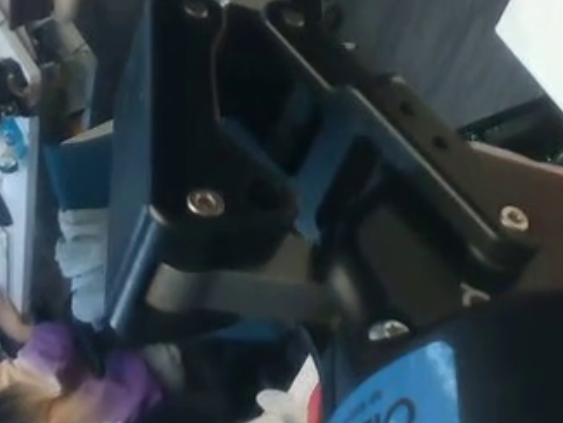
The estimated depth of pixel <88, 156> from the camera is 217.0 centimeters.
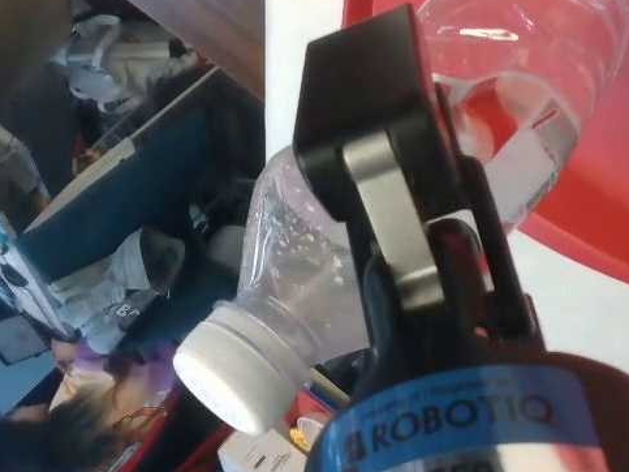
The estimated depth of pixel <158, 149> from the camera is 213.3 centimeters.
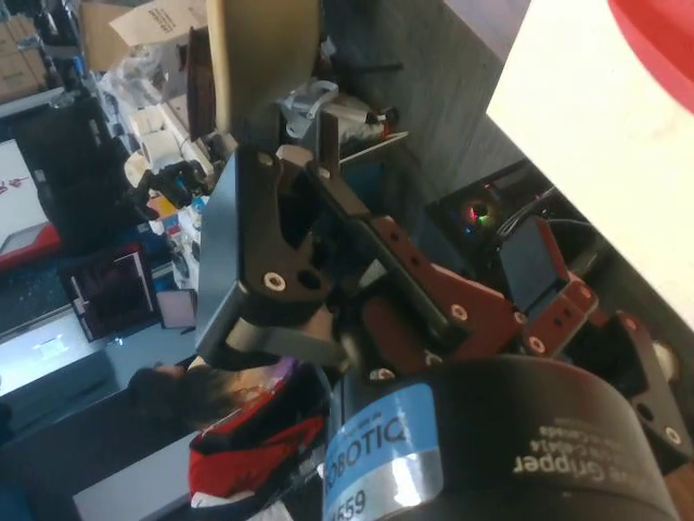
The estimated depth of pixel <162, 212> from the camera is 234.1 centimeters.
